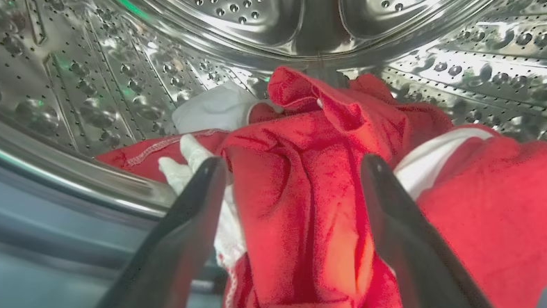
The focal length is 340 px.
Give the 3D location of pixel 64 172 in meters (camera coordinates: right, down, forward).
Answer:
(-0.095, 0.009, 0.159)

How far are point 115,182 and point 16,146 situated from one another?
0.143ft

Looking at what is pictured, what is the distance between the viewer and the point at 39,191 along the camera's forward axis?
154 millimetres

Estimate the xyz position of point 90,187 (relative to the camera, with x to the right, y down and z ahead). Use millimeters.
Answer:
(-85, 16, 162)

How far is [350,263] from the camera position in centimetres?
12.7

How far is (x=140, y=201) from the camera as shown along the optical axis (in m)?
0.167

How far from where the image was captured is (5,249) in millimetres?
135

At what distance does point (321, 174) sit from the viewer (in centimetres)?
13.7

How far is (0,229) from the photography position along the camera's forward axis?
0.137 metres

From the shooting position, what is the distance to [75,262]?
148 mm

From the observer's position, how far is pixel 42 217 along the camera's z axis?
0.490 feet

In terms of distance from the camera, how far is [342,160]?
0.139 meters

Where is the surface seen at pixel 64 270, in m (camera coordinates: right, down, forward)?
(-0.085, 0.048, 0.143)
